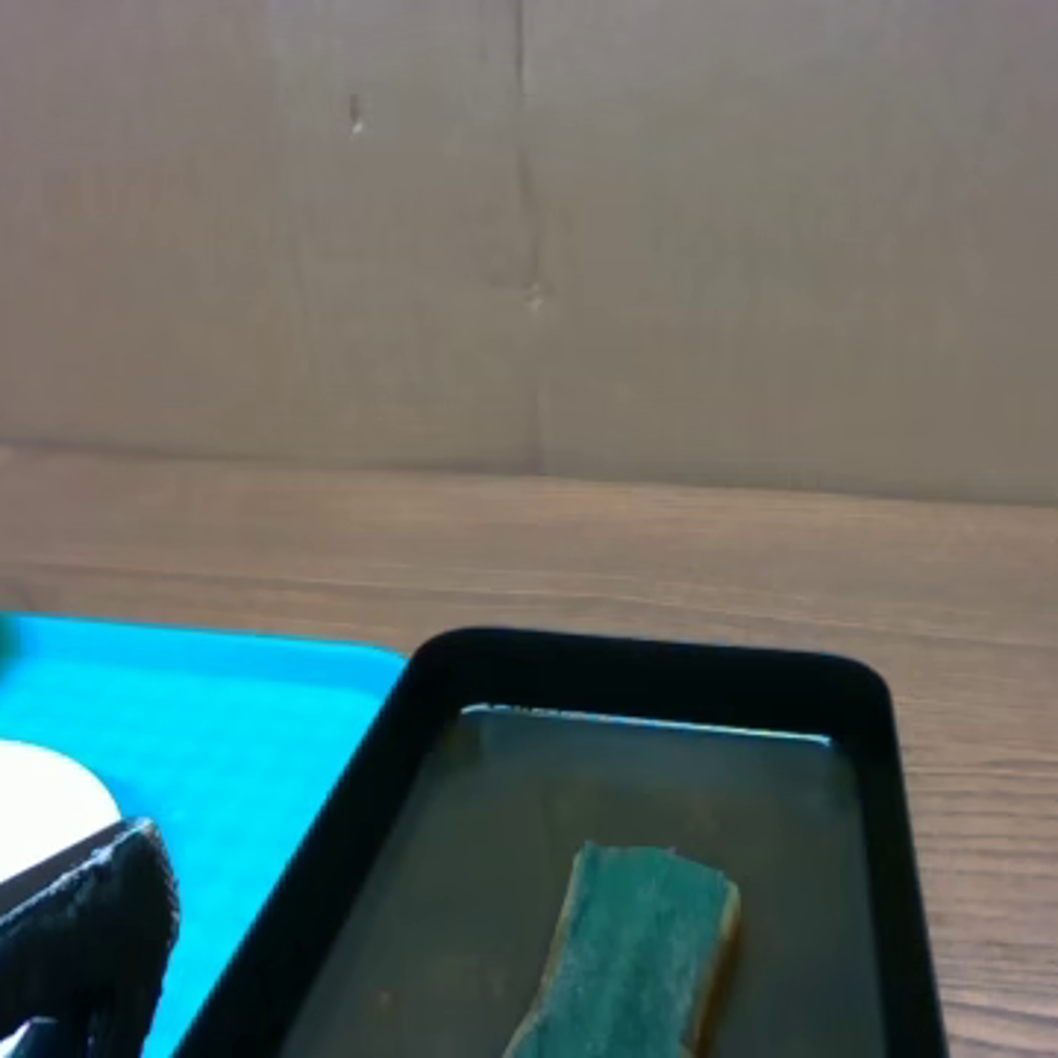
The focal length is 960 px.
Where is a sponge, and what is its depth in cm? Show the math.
Pixel: (627, 947)
Edges: (553, 941), (710, 999)
Span in the image = √((710 − 553)² + (999 − 941)²) = 167 px
Actual span ≈ 4.8 cm
Depth = focal length × actual span / span in the image = 960 × 4.8 / 167 = 27.6 cm
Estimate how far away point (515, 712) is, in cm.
41.0
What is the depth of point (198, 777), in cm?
37.5
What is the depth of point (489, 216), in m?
0.590
